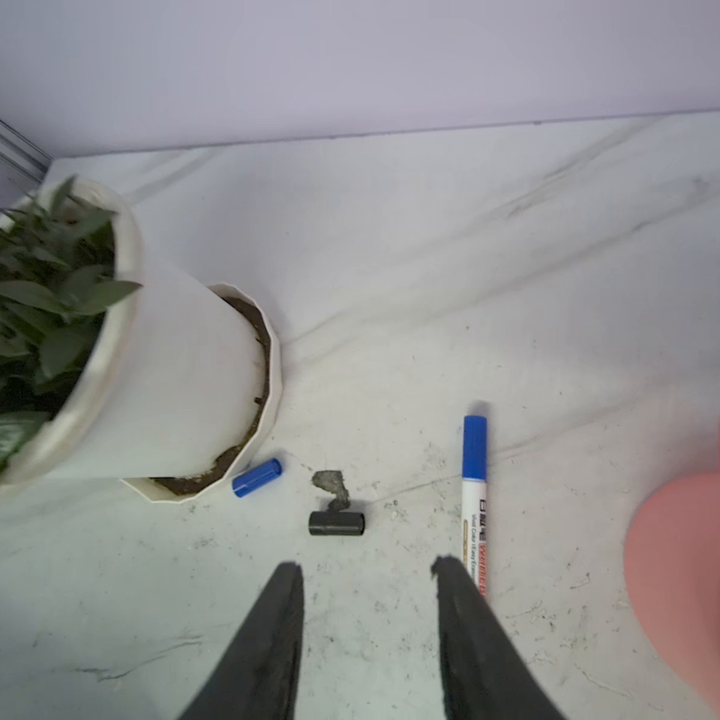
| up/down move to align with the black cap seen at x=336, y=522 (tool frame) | down 11.6 cm |
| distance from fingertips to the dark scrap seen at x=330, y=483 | 18.2 cm |
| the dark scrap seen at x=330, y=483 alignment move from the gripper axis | left 2.0 cm, down 11.0 cm |
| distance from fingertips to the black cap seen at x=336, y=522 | 16.6 cm |
